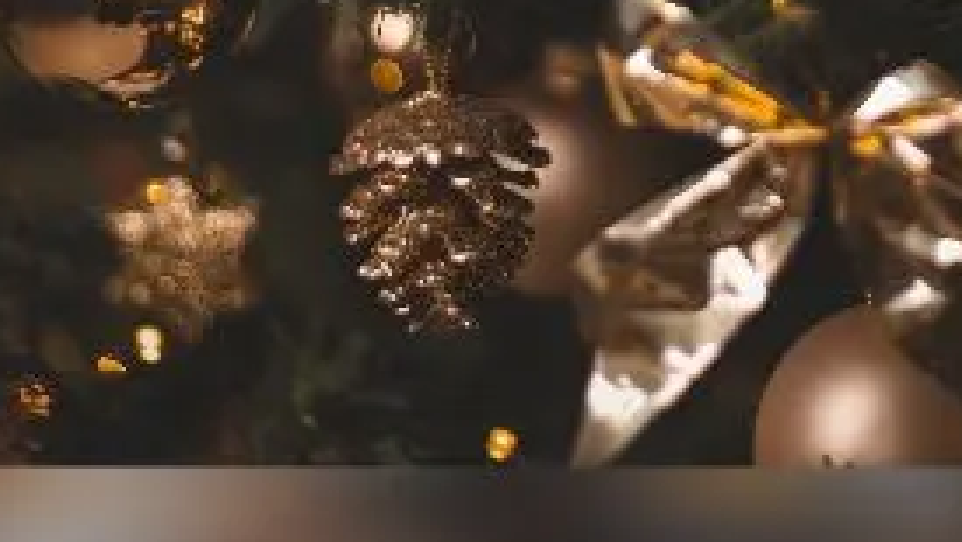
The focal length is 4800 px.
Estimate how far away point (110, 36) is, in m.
1.101
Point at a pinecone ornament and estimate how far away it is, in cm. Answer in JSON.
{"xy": [439, 204], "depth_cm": 112.4}
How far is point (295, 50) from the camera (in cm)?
127.6
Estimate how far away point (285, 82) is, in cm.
127.3
